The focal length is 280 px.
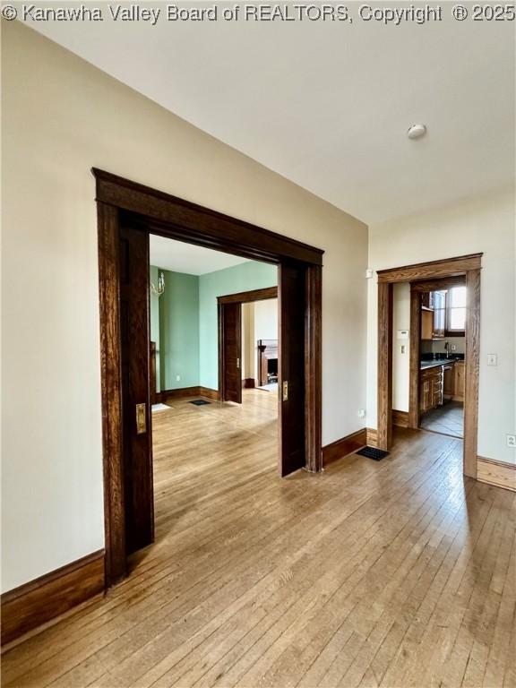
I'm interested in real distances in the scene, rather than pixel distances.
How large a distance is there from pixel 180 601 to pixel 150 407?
1094 millimetres

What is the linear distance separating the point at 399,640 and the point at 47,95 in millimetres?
3160

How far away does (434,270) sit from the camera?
3.11 meters

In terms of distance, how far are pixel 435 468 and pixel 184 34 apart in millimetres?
4079

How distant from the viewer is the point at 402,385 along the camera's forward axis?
14.8 ft

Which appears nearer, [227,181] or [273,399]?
[227,181]

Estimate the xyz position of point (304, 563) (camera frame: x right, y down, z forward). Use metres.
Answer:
(0.30, 1.42, 1.82)

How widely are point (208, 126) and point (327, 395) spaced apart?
8.69ft

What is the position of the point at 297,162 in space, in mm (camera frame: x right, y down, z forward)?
(338, -1538, 2391)

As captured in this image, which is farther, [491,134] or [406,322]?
[406,322]

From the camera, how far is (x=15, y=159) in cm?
131

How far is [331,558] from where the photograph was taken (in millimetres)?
1858

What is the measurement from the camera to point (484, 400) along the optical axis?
9.27ft

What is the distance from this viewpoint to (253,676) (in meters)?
1.20

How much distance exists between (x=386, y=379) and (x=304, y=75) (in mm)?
3042

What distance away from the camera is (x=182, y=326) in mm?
6625

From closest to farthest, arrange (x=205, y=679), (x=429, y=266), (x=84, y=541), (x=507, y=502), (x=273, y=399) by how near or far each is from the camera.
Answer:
1. (x=205, y=679)
2. (x=84, y=541)
3. (x=507, y=502)
4. (x=429, y=266)
5. (x=273, y=399)

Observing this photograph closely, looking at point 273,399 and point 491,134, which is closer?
point 491,134

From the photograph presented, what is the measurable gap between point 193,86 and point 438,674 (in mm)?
3192

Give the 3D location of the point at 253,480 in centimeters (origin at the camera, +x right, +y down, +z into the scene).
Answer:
(-4, 138, 286)

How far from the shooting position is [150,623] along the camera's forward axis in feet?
4.69

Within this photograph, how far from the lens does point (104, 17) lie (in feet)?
4.35

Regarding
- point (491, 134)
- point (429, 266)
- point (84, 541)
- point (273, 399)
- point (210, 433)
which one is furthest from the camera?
point (273, 399)
